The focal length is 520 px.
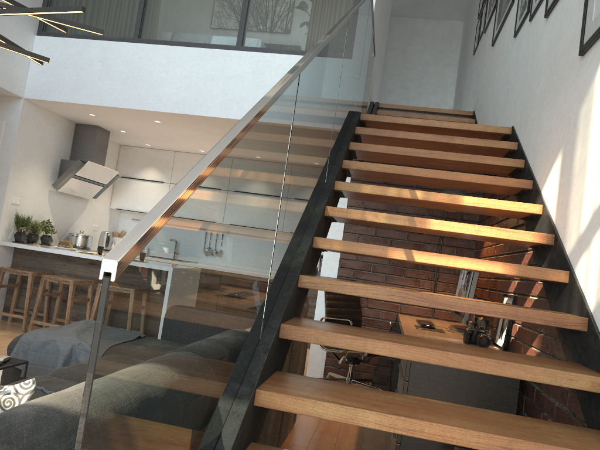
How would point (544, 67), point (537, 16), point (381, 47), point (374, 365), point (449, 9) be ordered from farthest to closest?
point (449, 9)
point (381, 47)
point (374, 365)
point (537, 16)
point (544, 67)

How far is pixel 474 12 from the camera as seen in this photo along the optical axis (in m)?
7.47

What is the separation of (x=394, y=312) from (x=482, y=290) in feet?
3.03

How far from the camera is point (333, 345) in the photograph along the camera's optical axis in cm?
181

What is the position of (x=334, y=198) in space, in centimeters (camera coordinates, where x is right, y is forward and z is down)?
(20, 299, -15)

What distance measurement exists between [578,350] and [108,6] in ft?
18.2

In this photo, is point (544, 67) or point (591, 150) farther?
point (544, 67)

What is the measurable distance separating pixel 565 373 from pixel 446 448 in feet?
3.50

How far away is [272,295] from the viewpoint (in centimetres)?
185

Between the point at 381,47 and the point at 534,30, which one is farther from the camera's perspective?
the point at 381,47

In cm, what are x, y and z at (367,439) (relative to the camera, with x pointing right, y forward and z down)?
(44, 342, 141)

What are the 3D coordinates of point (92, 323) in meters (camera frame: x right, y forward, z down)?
(-1.43, 3.59, 0.68)

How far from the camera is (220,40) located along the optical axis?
210 inches

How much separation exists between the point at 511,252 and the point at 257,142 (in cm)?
246

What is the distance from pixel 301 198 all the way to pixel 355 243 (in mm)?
349

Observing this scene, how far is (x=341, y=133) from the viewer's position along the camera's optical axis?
3285 millimetres

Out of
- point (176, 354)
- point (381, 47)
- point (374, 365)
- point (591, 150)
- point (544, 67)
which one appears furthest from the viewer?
point (381, 47)

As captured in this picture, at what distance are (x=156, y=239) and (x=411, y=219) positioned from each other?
185 cm

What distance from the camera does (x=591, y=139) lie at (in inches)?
84.8

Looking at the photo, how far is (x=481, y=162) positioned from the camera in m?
3.25

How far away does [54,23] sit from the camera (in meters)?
3.00

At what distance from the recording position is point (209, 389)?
1272 millimetres

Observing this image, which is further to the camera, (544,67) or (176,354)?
(544,67)
